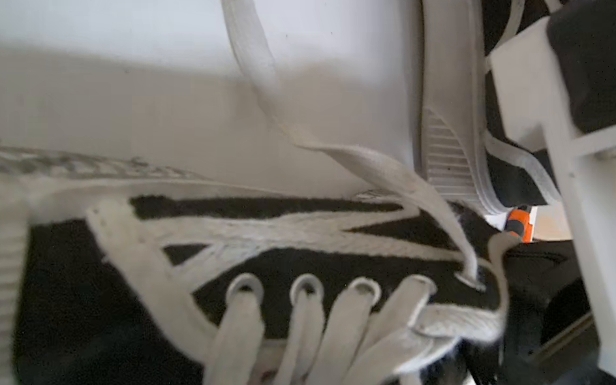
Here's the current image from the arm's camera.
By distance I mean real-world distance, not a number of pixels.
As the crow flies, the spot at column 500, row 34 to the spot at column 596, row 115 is 83 millimeters.
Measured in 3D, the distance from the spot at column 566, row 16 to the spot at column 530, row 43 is 12 millimeters.
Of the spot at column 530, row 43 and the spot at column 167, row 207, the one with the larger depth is the spot at column 530, row 43.
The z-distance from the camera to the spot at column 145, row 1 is 111 millimeters.
